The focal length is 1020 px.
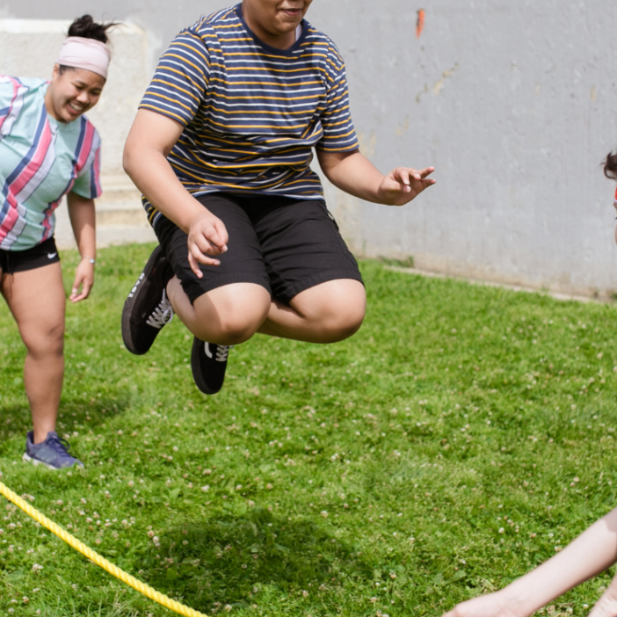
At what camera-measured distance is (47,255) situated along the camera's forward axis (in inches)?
221

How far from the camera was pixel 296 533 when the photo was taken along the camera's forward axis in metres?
4.92

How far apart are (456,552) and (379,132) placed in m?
6.54

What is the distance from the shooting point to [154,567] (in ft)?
15.0

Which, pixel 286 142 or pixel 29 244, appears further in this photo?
pixel 29 244

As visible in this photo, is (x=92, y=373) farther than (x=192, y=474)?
Yes

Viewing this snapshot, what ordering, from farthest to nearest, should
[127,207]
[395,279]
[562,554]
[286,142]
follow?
[127,207] > [395,279] > [286,142] > [562,554]

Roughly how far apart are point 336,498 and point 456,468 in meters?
0.80

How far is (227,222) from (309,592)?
1.68 meters

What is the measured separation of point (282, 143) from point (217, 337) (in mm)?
852

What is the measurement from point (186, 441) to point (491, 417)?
6.37 ft

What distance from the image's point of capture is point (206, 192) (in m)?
4.09

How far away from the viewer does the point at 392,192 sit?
159 inches

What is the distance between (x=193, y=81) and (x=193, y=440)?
2738 mm

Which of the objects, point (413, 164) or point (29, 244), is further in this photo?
point (413, 164)

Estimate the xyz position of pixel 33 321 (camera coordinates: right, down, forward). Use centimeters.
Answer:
(-152, 7, 557)

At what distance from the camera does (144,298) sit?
468 centimetres

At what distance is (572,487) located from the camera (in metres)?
5.48

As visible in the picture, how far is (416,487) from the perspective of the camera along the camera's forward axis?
543 centimetres

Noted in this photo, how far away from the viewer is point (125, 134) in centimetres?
1282

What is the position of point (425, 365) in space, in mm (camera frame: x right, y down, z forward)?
(849, 412, 7401)

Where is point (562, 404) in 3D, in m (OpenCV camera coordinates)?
(1.64, 0.62, 6.61)

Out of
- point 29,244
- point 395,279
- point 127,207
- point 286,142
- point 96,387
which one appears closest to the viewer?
point 286,142
